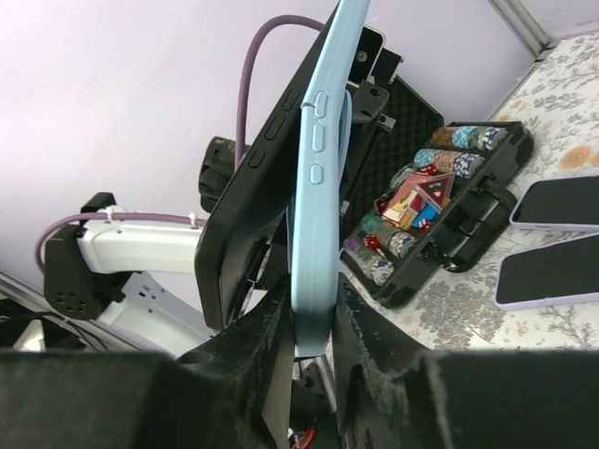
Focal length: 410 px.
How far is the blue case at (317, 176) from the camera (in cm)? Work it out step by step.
Real span ≈ 1.4 cm
Opposite edges: (296, 174), (341, 179)
Apparent span = √((341 − 296)² + (179 − 174)²) = 45 px
Distance from the camera = focal length × real span ÷ apparent span = 410 × 1.4 ÷ 45 = 12.8 cm
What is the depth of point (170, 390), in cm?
3.8
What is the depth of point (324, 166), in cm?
13.0
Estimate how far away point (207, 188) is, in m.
0.35
